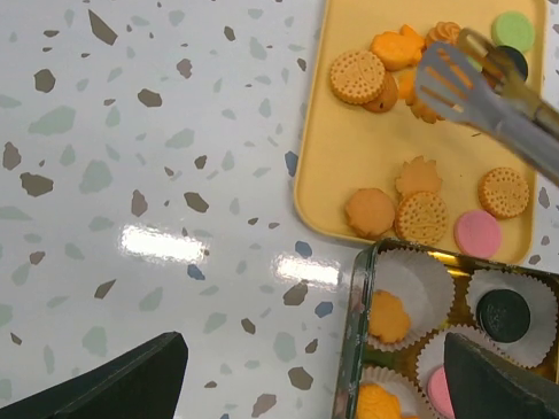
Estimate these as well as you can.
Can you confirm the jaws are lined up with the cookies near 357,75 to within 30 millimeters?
no
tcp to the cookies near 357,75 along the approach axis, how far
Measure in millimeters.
294
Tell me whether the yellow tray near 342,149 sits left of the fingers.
no
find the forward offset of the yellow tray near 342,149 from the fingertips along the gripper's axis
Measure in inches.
9.9
